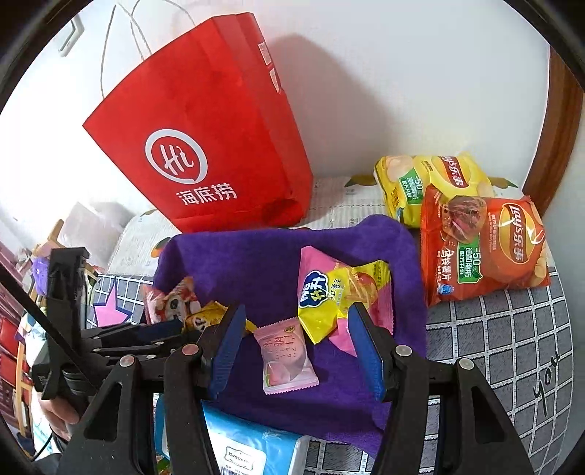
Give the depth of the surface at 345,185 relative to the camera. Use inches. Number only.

13.1

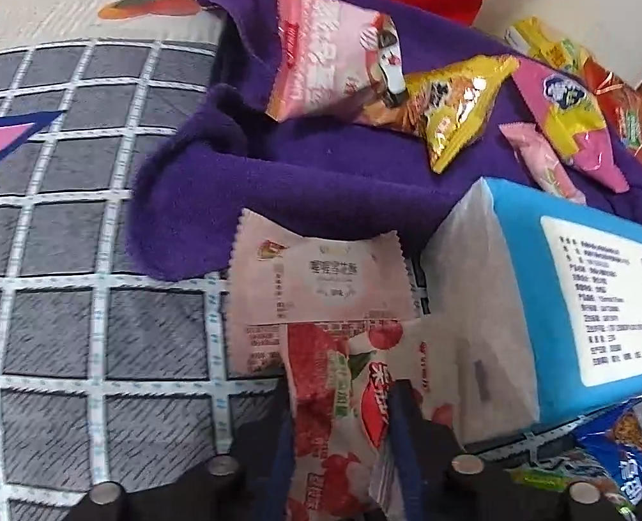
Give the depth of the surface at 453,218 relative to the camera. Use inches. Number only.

5.8

